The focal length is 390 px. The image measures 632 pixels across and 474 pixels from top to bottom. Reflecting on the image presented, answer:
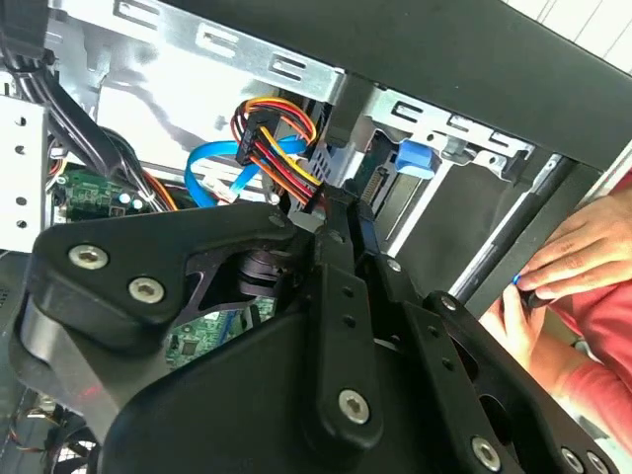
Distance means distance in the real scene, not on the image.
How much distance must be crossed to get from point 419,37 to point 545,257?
386 mm

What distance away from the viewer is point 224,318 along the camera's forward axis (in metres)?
0.402

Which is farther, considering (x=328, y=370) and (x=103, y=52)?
(x=103, y=52)

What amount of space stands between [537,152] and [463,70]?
0.060m

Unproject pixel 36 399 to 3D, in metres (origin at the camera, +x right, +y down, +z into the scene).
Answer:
(-0.263, 0.155, 0.366)

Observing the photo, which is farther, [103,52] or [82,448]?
[82,448]

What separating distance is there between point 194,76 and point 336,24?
0.625 ft

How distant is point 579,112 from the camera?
0.504 feet

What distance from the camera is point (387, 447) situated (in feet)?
0.216

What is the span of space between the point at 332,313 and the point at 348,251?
0.039 meters

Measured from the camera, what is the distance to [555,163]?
0.570 ft

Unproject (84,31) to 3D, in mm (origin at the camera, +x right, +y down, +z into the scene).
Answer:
(-117, -104, 197)

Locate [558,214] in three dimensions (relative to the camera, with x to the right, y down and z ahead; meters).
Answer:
(0.116, -0.010, 0.184)

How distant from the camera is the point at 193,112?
0.958 feet

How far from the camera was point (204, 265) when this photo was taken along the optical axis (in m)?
0.090

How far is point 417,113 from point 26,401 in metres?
0.416

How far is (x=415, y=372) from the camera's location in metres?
0.083

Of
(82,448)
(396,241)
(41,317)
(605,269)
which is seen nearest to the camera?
(41,317)

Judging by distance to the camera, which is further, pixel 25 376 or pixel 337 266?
pixel 337 266

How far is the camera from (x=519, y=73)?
0.138 m

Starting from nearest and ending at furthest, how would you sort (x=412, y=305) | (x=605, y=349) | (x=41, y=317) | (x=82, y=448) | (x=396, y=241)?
(x=41, y=317) → (x=412, y=305) → (x=396, y=241) → (x=82, y=448) → (x=605, y=349)

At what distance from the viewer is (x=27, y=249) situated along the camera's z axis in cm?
14.8

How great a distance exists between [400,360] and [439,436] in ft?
0.070
